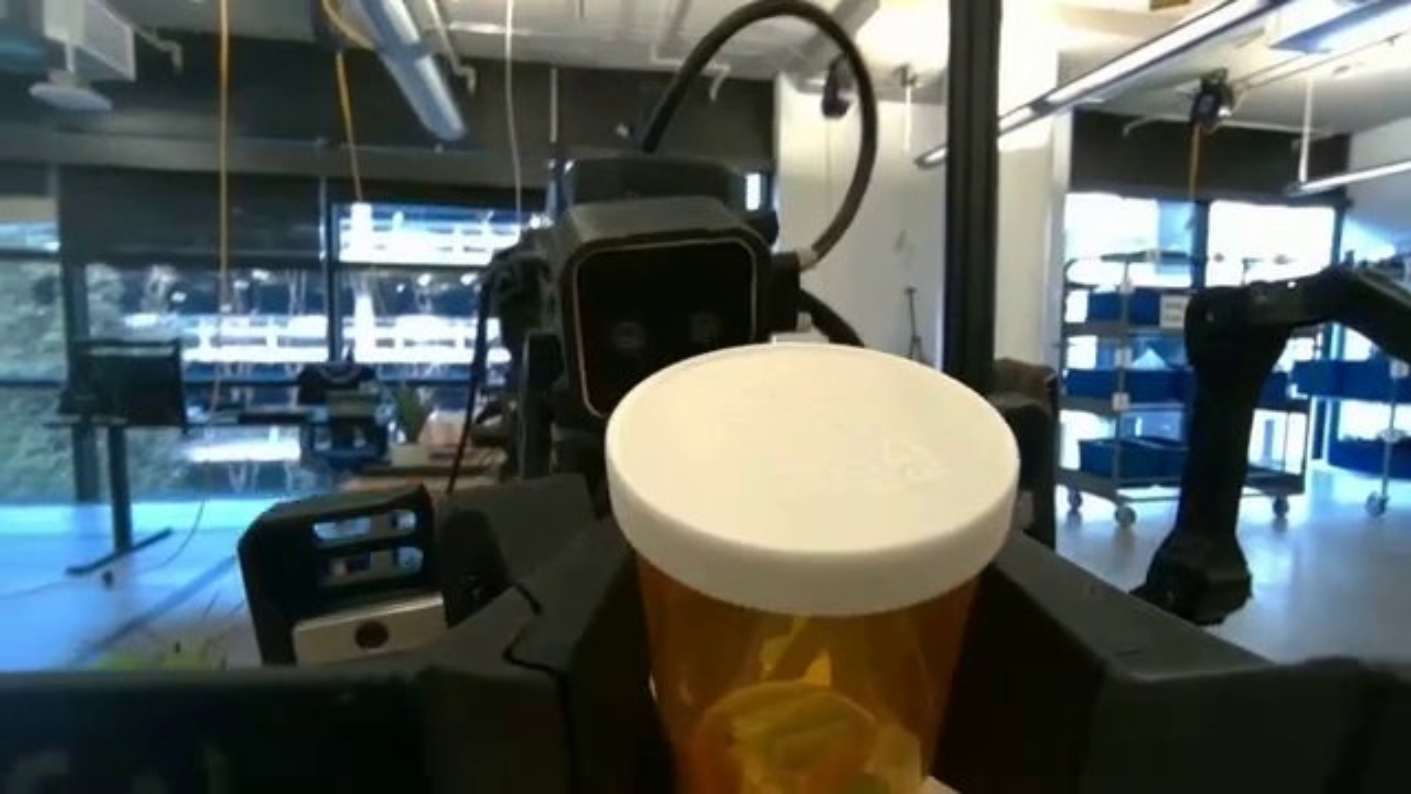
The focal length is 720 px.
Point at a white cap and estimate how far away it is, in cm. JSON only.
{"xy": [816, 462], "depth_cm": 7.3}
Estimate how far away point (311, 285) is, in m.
3.660
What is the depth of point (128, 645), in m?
2.441
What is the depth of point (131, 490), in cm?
337.6
